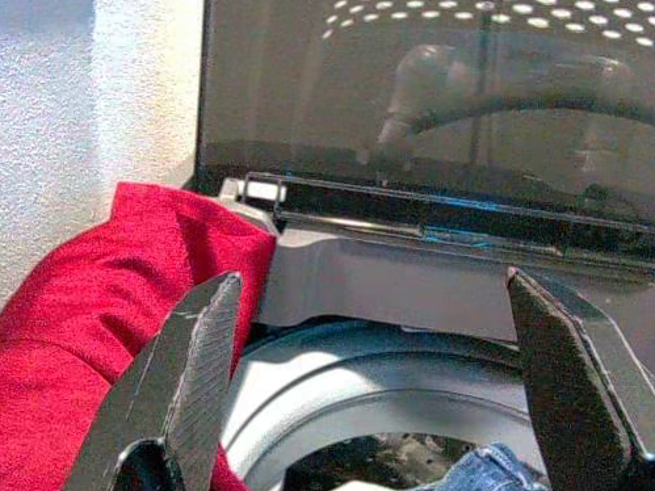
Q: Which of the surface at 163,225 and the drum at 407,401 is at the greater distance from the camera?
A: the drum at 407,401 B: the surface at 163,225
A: A
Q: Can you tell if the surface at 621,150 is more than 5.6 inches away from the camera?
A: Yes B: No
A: A
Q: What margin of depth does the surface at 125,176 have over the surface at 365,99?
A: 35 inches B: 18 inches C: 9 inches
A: C
